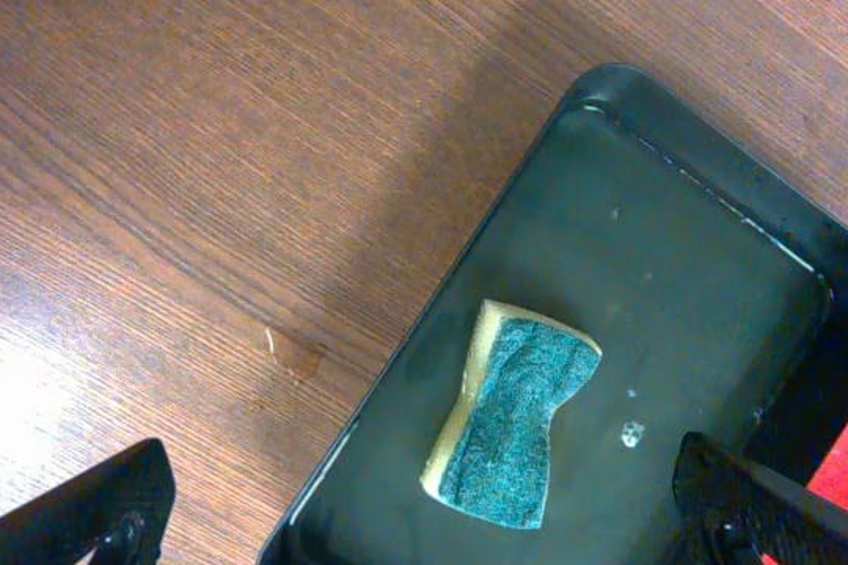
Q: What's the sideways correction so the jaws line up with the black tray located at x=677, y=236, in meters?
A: Right by 0.125 meters.
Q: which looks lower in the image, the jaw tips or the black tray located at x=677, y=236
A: The jaw tips.
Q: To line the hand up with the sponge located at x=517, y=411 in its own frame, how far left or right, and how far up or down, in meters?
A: Right by 0.039 meters, down by 0.074 meters.
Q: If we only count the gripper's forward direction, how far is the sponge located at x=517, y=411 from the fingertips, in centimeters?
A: 10.2 centimeters.
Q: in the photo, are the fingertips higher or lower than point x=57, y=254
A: Lower.
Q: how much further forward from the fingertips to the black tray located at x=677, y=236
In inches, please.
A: 6.6 inches.
